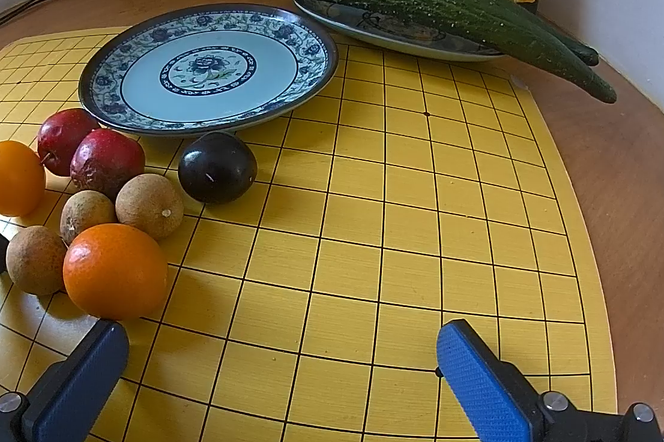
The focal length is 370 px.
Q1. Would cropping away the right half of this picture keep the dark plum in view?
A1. yes

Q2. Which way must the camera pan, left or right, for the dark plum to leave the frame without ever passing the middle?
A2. right

